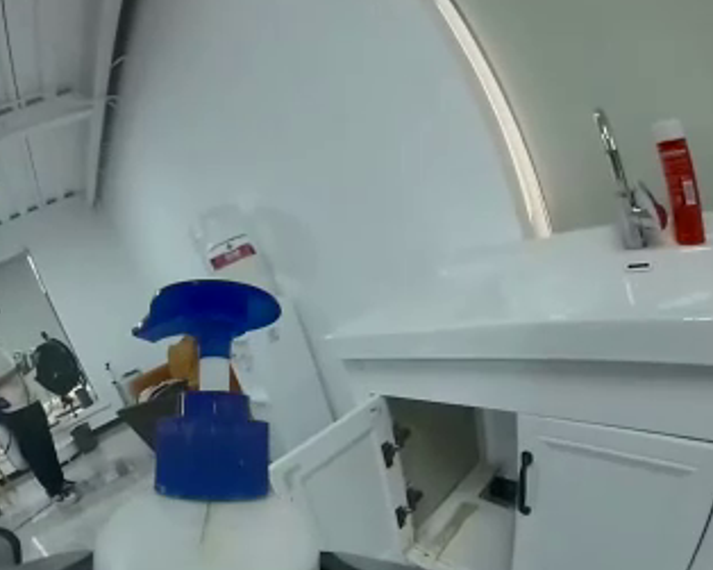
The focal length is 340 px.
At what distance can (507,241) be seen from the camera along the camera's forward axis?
95.9 cm

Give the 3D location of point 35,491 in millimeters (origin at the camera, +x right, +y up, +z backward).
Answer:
(-2738, -1743, -1745)

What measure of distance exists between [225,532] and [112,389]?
13.856 feet

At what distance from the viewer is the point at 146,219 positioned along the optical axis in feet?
8.264

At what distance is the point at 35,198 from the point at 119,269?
4.231 feet

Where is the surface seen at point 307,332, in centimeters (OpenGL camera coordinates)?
(-22.0, -21.8, -161.7)

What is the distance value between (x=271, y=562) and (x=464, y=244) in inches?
40.83

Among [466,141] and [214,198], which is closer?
[466,141]

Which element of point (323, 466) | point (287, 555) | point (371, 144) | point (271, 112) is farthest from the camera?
point (271, 112)

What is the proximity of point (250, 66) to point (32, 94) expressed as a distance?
1.870 meters

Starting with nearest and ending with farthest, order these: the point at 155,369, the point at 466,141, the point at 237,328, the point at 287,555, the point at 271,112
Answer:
the point at 287,555 < the point at 237,328 < the point at 466,141 < the point at 271,112 < the point at 155,369

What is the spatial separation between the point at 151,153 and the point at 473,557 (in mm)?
2682

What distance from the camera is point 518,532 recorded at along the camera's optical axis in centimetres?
53.9

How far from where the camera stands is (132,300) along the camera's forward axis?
137.47 inches

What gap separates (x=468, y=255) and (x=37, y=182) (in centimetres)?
387.4

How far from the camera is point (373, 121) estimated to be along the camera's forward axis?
3.605 ft

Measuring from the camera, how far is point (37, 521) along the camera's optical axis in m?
1.337

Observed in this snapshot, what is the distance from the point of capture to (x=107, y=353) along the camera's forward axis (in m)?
3.183

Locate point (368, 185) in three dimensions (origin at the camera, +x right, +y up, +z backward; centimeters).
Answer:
(4.8, 32.0, -118.3)

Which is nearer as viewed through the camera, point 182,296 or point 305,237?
point 182,296

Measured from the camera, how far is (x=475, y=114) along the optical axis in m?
0.913

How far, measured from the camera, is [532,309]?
0.500 metres
